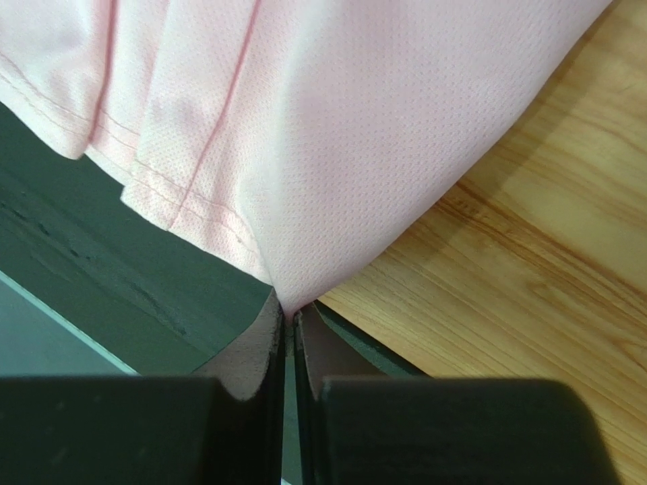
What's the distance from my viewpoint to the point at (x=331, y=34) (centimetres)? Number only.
10.7
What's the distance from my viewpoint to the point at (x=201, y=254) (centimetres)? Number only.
17.1
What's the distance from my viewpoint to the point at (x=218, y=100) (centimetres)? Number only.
12.9
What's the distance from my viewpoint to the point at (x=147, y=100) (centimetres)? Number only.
13.3
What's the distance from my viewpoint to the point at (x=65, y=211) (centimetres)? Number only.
19.0
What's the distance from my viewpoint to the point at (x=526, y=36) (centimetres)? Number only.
9.5
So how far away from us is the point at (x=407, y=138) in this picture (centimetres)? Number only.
11.0
